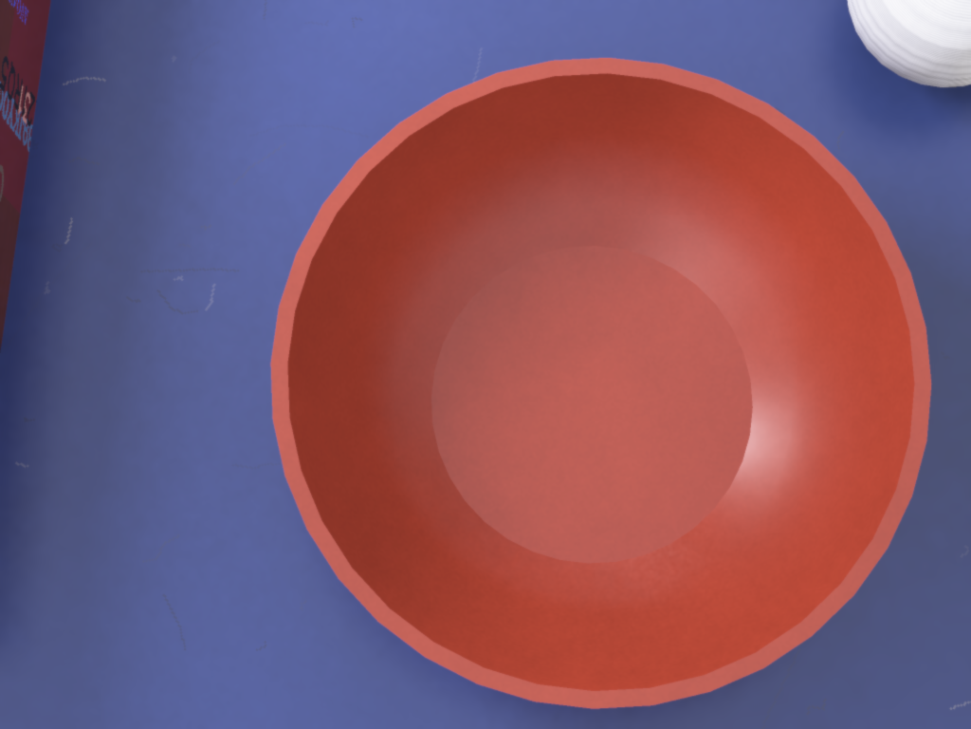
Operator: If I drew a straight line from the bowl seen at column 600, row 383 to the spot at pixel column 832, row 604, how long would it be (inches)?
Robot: It's about 2.6 inches.
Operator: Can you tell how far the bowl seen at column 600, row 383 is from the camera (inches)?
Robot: Estimated at 15.6 inches.
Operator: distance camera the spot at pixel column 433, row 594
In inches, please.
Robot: 14.6 inches from the camera.
